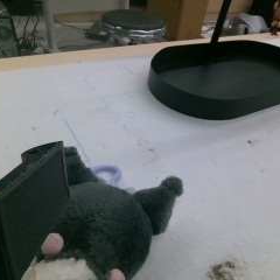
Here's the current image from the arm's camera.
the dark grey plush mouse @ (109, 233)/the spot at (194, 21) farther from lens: The spot at (194, 21)
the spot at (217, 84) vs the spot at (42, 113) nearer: The spot at (42, 113)
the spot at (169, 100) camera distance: 12.3 inches
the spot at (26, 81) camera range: 13.2 inches
